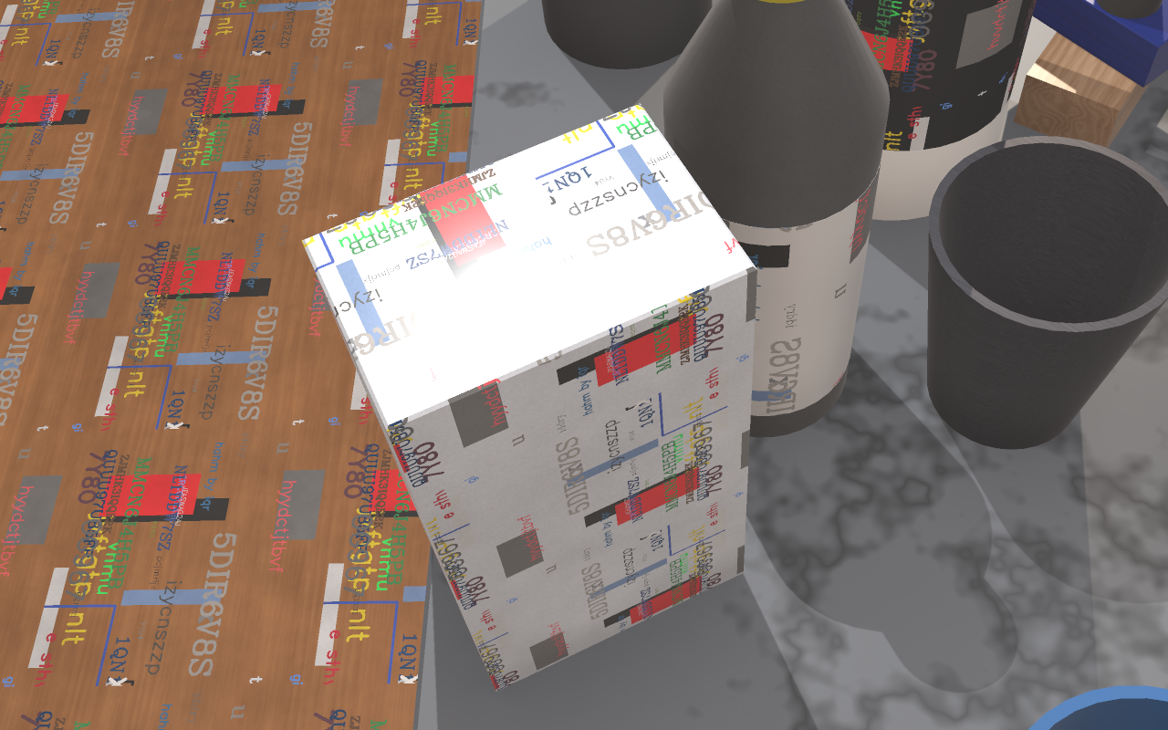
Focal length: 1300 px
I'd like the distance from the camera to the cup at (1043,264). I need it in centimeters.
44.5 cm.
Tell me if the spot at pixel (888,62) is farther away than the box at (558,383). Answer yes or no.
Yes.
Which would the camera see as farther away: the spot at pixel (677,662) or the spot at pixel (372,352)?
The spot at pixel (677,662).
